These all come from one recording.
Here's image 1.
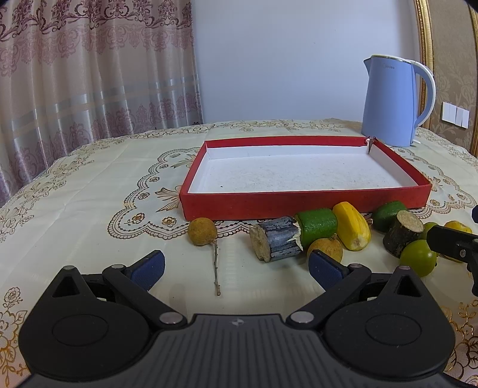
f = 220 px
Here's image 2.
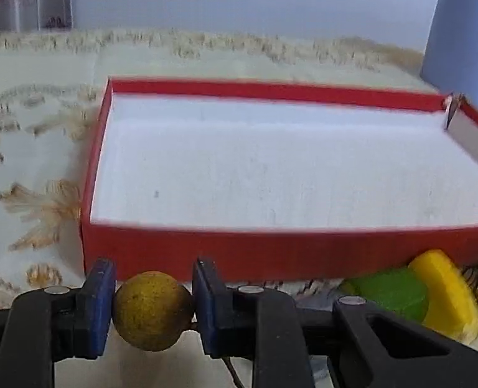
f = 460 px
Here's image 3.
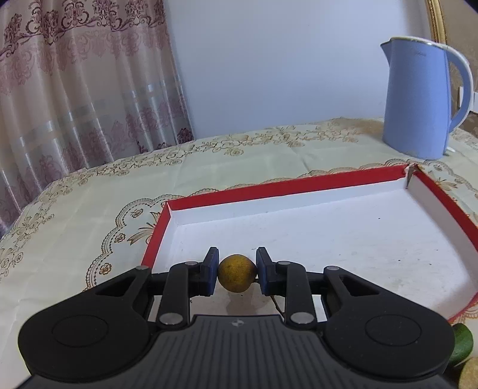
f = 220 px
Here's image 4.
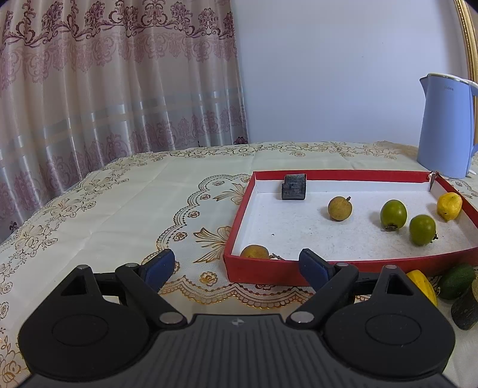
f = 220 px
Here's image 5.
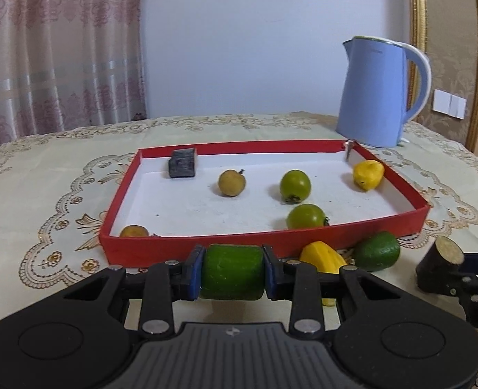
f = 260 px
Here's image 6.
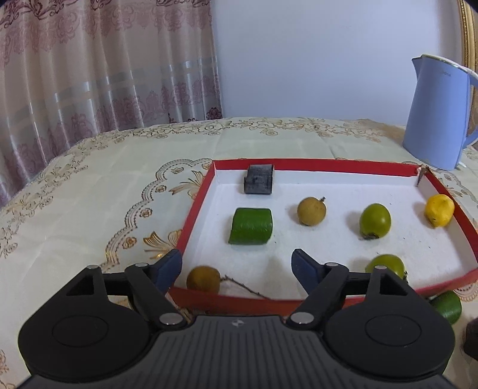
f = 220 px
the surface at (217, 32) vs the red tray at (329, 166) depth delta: 71 centimeters
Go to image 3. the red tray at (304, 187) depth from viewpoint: 24 centimeters
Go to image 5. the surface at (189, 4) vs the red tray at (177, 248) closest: the red tray at (177, 248)
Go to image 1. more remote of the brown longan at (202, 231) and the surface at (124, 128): the surface at (124, 128)
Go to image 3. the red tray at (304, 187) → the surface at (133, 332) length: 23 centimeters
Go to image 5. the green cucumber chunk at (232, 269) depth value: 13 centimeters
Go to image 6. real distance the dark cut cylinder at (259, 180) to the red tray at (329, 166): 10 centimeters
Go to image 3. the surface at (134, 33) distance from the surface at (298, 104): 89 centimeters
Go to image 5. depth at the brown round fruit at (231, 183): 28 centimeters
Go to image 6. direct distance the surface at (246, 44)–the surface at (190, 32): 31 centimeters
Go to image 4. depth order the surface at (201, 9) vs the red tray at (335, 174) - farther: the surface at (201, 9)
